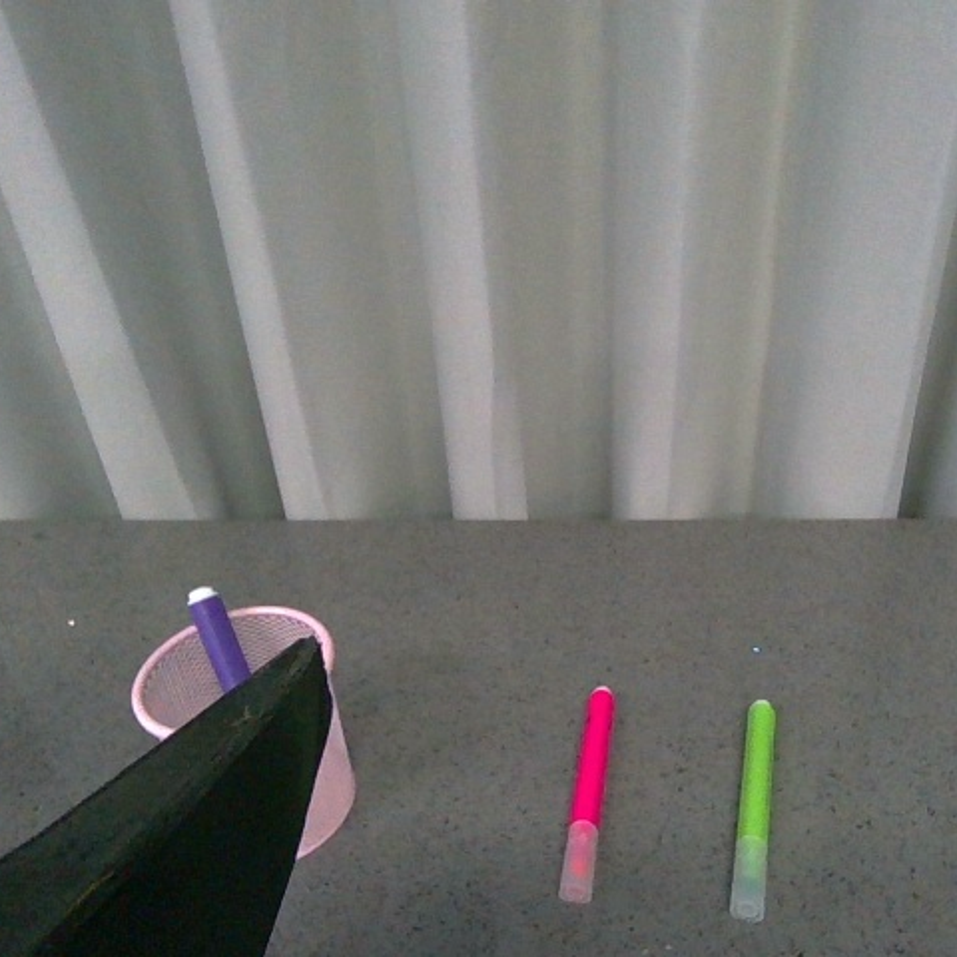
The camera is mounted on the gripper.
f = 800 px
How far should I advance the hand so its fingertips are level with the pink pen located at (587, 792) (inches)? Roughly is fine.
about 8 in
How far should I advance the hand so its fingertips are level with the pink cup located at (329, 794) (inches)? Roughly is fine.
about 7 in
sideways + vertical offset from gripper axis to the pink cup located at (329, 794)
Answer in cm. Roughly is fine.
13 cm left, 26 cm down
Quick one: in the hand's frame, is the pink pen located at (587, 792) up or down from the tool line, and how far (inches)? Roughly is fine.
11 in down
